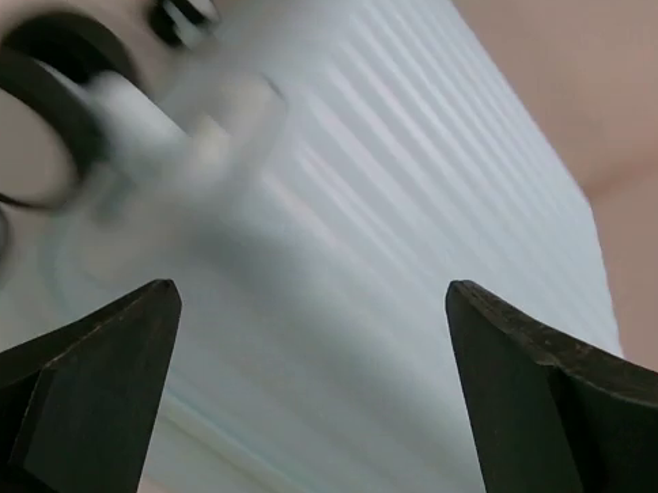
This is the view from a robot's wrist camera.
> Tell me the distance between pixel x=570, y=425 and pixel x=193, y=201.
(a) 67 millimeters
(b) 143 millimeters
(b)
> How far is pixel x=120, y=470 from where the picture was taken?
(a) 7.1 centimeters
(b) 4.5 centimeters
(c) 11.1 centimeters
(c)
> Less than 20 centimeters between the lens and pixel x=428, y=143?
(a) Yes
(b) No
(b)
